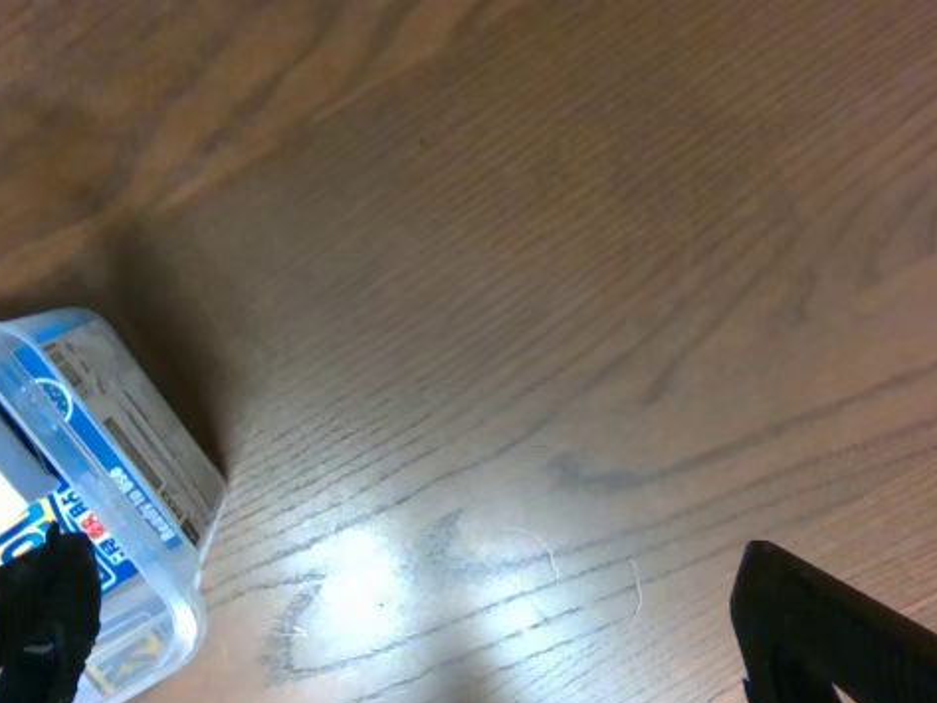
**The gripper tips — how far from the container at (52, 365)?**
0.173m.

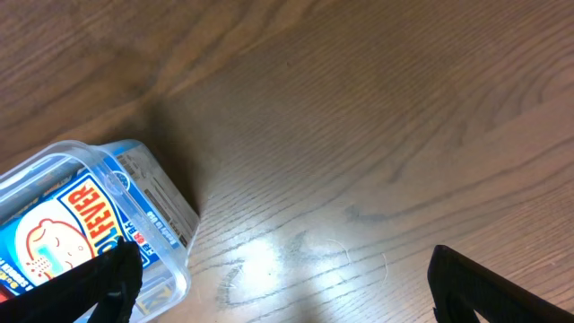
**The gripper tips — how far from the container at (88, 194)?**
0.203m.

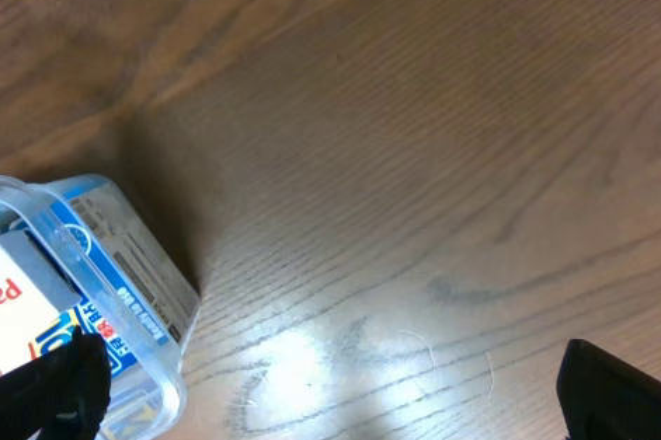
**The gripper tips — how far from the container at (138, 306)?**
0.154m.

